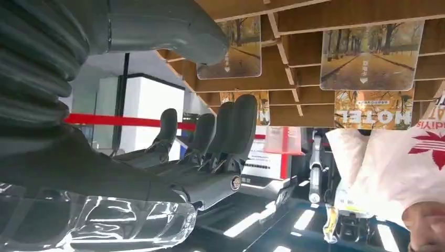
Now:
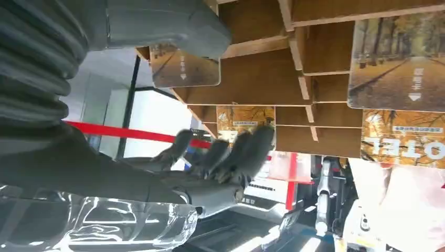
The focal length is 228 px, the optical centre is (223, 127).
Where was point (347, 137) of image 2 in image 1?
[324, 111]
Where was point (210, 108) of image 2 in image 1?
[215, 94]
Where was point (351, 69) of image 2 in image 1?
[321, 61]
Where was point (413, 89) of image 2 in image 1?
[363, 75]
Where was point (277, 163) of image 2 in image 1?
[270, 139]
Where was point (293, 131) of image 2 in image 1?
[283, 109]
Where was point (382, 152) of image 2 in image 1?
[349, 121]
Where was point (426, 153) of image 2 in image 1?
[379, 119]
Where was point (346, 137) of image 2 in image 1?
[324, 111]
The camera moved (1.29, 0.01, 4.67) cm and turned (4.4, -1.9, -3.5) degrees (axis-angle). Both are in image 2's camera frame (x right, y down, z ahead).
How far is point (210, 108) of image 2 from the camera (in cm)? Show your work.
In image 1: (215, 94)
Lens distortion: small
Corrected for the turn = (215, 94) rotated by (-4.4, 1.9, 3.5) degrees = (224, 112)
Disparity in x = 224 - 210 = 14 px
Pixels from centre = 224 - 223 = 1 px
Depth = (focal length * move right - pixels from centre * move ahead) / disparity = (228 * 1.29 - 1 * 4.67) / 14 = (294.12 - 4.67) / 14 = 289.45 / 14 = 20.7 cm
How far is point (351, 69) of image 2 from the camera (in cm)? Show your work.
In image 1: (321, 61)
Lens distortion: small
Corrected for the turn = (321, 61) rotated by (-4.4, 1.9, 3.5) degrees = (332, 85)
Disparity in x = 332 - 351 = -19 px
Pixels from centre = 332 - 223 = 109 px
Depth = (focal length * move right - pixels from centre * move ahead) / disparity = (228 * 1.29 - 109 * 4.67) / (-19) = (294.12 - 509.03) / (-19) = -214.91 / (-19) = 11.3 cm
